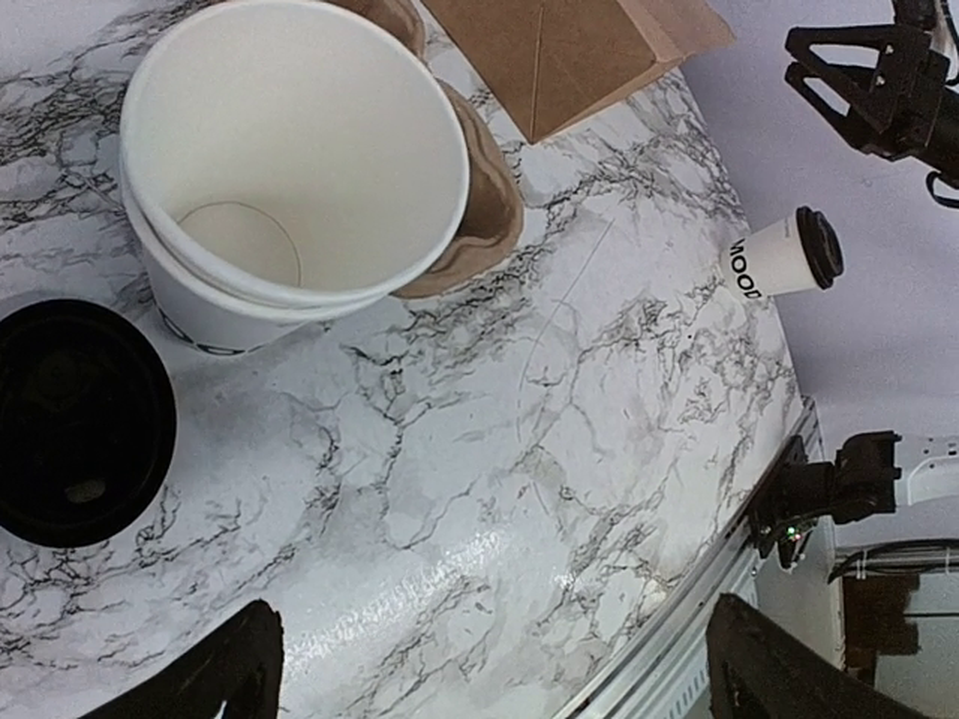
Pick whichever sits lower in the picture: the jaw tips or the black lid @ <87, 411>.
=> The jaw tips are lower in the picture.
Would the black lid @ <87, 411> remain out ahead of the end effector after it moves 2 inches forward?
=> Yes
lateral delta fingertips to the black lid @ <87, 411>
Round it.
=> Approximately 16 centimeters left.
